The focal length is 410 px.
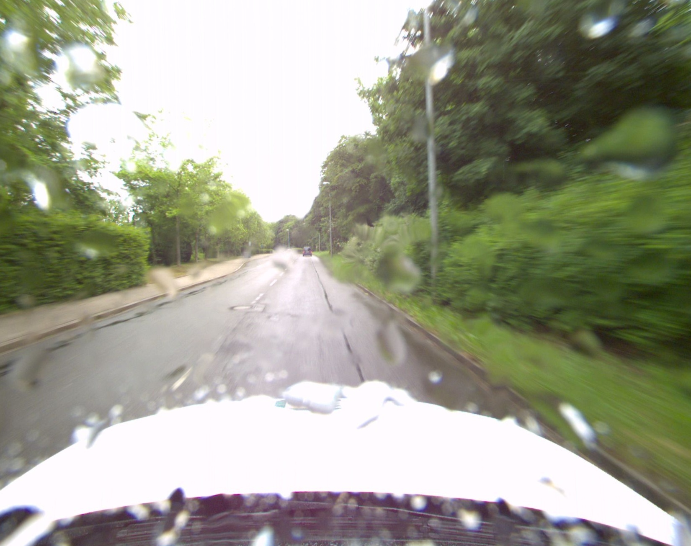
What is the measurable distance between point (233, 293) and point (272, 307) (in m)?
4.23

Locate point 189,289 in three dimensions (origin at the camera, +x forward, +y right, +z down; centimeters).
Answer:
(1576, -630, 66)

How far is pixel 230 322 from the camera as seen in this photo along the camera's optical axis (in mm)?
8235

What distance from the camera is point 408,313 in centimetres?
885

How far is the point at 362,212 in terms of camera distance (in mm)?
36731

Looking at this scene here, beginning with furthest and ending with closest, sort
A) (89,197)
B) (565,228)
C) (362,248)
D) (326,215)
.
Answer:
(326,215)
(89,197)
(362,248)
(565,228)

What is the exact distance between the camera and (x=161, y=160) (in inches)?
1156

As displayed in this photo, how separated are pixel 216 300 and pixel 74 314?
3.85m

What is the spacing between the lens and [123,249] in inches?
582

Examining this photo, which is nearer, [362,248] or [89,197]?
[362,248]

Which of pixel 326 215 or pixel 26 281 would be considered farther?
pixel 326 215

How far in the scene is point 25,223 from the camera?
9091 mm

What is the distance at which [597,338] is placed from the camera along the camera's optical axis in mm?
5210

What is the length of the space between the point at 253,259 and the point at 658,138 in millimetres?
56992

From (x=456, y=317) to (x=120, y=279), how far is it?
13086mm

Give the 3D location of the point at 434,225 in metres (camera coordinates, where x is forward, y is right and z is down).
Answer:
(9.02, 1.86, -1.03)

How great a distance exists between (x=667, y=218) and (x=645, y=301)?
0.81m

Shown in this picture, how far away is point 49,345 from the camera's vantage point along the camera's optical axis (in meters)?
6.55

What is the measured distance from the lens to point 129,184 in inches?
1142

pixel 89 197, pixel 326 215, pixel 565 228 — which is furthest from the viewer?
pixel 326 215

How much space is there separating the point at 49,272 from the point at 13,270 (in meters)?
1.48

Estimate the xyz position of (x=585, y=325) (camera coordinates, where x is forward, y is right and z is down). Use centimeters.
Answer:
(540, 290, 62)
